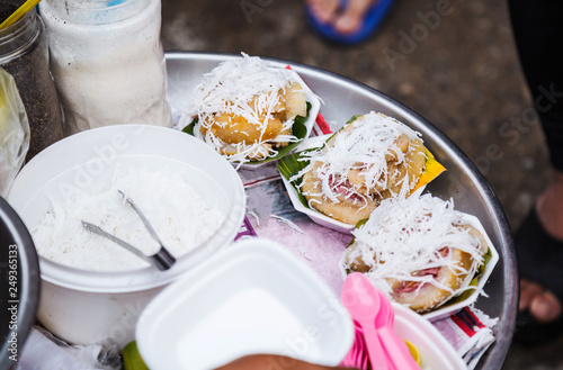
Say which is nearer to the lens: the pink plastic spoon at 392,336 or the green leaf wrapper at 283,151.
The pink plastic spoon
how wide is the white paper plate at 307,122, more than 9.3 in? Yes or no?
No
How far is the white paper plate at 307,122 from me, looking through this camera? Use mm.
813 mm
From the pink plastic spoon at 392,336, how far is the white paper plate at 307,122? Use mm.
275 mm
